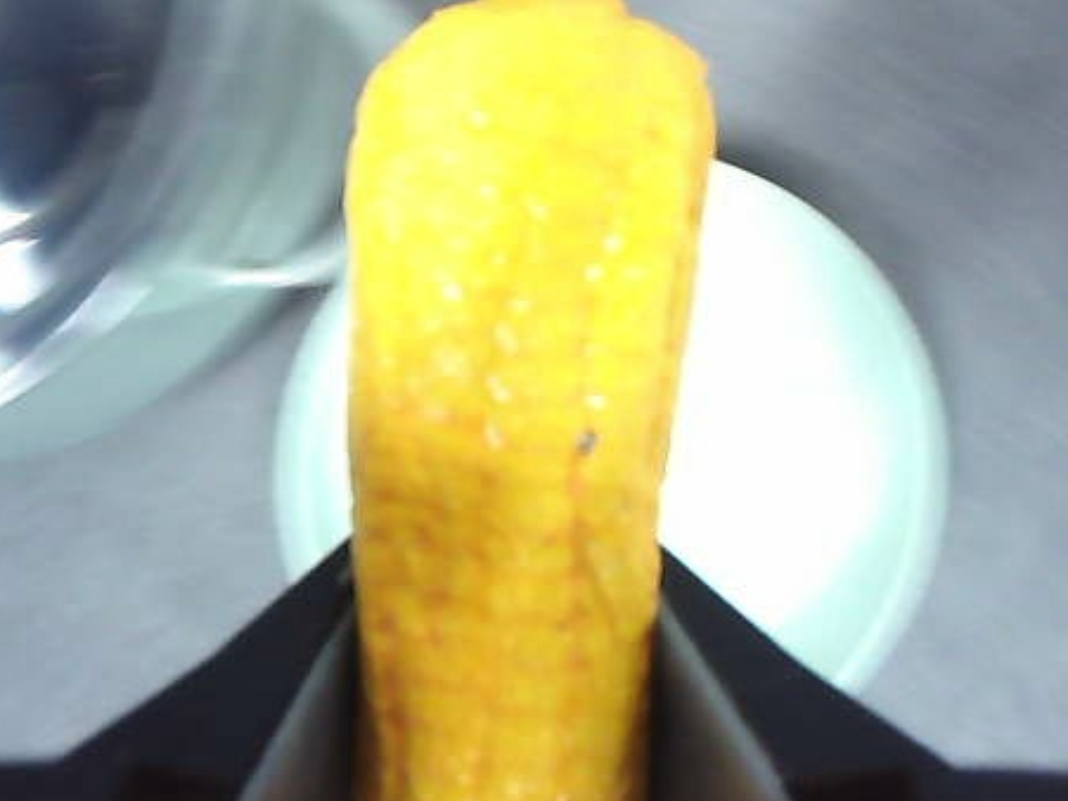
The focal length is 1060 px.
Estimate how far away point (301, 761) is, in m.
0.093
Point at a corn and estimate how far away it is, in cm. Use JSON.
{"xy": [526, 427], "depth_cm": 9.2}
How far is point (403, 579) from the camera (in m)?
0.096
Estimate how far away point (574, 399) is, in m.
0.093
